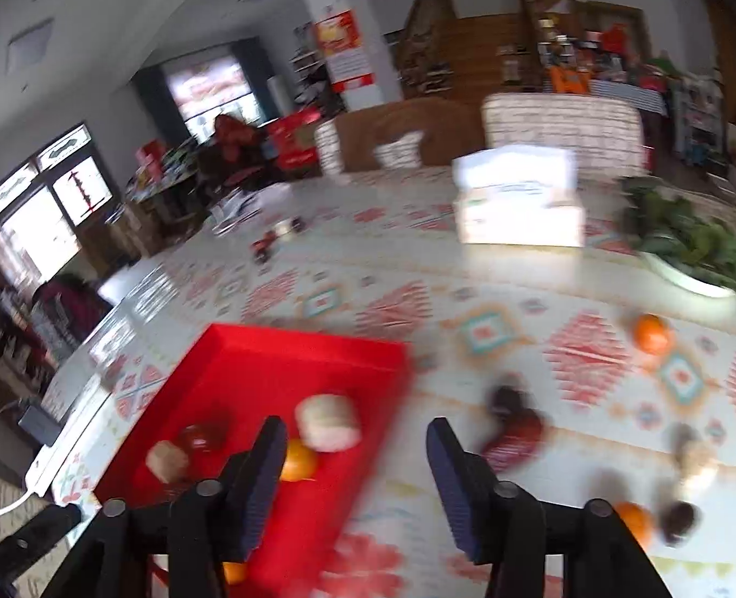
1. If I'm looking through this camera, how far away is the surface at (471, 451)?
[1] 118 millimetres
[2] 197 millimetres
[2]
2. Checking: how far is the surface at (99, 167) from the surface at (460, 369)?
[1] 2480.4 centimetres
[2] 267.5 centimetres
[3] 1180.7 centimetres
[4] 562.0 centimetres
[4]
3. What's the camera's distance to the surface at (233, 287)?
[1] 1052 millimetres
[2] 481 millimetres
[2]
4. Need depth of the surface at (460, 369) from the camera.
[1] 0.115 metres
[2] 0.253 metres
[2]
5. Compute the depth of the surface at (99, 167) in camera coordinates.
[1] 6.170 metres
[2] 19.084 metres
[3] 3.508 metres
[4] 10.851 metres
[3]
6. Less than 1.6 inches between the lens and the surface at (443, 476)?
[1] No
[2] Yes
[1]
